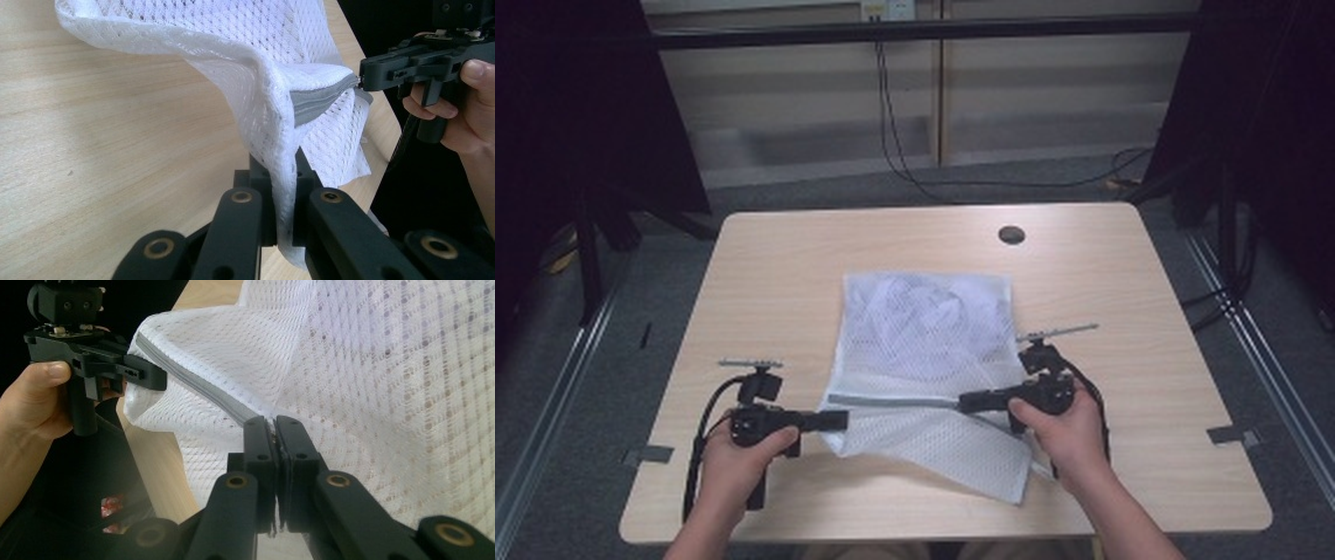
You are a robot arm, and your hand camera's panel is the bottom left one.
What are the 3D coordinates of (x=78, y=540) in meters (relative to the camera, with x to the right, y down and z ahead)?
(-0.287, 0.205, 0.449)

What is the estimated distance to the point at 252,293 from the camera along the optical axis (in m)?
0.26

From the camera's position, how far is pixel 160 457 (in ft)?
1.05

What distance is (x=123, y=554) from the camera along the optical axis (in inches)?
1.98

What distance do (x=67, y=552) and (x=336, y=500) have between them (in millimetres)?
528

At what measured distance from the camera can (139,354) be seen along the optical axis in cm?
19.2

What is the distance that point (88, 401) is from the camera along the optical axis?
0.26 m

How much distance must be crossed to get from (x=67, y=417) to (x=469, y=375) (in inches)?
12.49

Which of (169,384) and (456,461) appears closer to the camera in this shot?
(456,461)

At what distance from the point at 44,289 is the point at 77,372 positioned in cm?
7.3

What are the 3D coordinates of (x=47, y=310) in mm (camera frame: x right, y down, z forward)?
(-155, -85, 206)

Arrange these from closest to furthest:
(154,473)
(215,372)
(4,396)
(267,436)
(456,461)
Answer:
(267,436) < (456,461) < (215,372) < (4,396) < (154,473)

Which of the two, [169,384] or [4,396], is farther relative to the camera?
[4,396]

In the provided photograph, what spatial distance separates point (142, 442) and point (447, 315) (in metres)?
0.35

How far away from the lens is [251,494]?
64 millimetres

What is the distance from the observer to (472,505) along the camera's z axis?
11.7 cm

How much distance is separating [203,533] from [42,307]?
0.24 m

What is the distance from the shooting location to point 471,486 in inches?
4.76

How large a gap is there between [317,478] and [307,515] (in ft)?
0.05

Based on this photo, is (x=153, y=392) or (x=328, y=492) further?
(x=153, y=392)

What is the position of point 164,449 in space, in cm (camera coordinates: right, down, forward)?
(-9.9, 3.5, 32.0)

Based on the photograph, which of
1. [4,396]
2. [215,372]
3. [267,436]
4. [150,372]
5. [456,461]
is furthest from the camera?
[4,396]

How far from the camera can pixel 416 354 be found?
125 mm
